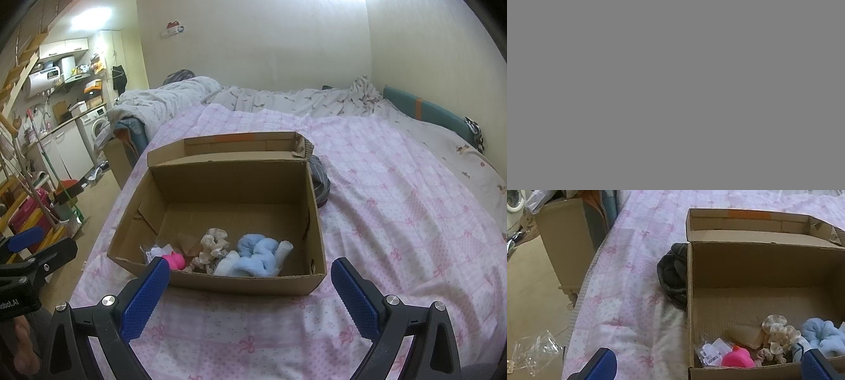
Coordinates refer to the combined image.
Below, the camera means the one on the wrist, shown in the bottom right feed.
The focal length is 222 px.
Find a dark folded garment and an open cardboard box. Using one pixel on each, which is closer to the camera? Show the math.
Dark folded garment: pixel (672, 273), depth: about 39.6 cm
Open cardboard box: pixel (783, 270), depth: about 35.7 cm
Compare the depths: 35.7 < 39.6
Closer to the camera: open cardboard box
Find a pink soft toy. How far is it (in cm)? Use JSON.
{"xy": [738, 357], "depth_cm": 26.5}
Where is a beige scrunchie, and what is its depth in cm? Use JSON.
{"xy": [776, 331], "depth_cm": 29.6}
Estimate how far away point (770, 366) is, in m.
0.20
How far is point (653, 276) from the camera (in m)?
0.44
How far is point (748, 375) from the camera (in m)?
0.22
